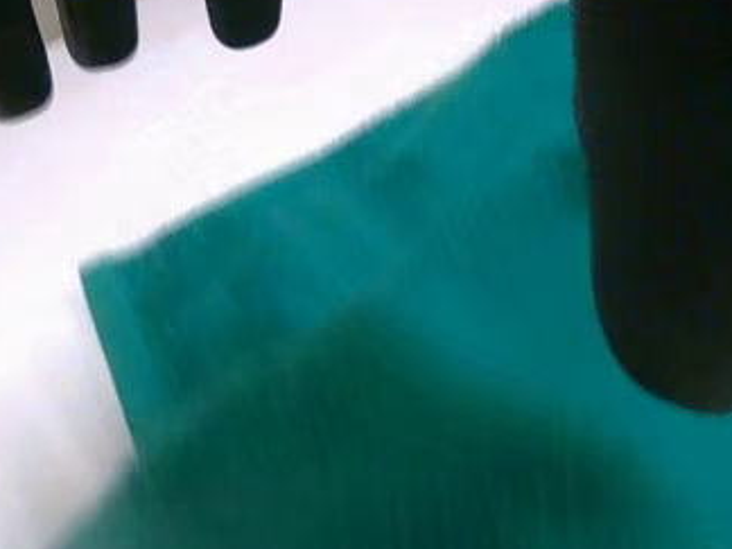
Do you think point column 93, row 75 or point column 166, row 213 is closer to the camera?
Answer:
Point column 166, row 213.
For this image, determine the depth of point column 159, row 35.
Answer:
609 mm.
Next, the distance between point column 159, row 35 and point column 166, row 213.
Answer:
237 mm.
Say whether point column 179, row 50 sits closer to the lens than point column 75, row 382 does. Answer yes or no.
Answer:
No.
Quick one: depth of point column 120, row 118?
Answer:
522 mm.
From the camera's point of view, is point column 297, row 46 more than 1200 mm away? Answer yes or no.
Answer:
No.
